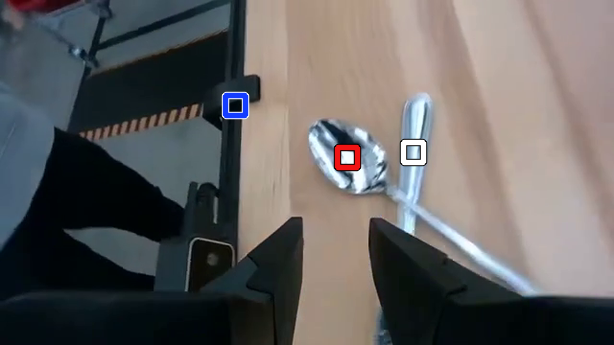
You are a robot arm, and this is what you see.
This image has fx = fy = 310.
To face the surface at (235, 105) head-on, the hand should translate 3.0 inches to the left and 0.6 inches up.
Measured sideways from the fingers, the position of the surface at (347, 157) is 0.6 inches to the right.
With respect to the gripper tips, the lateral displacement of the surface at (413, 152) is 2.3 inches to the right.
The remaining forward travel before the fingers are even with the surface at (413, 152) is 4.1 inches.
